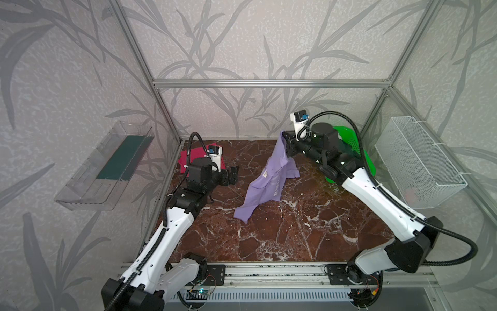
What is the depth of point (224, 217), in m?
0.908
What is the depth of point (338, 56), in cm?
89.0
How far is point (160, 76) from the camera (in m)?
0.959
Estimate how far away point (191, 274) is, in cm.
61.1
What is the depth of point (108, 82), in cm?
72.0
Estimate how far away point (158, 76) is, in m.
0.957
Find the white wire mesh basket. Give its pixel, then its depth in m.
(420, 181), 0.791 m
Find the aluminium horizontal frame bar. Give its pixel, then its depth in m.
(155, 83), 0.961 m
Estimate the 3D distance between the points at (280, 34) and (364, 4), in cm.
33.6
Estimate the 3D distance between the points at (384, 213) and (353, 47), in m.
0.766
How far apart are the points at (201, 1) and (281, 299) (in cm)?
117.0
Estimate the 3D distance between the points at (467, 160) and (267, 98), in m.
0.848
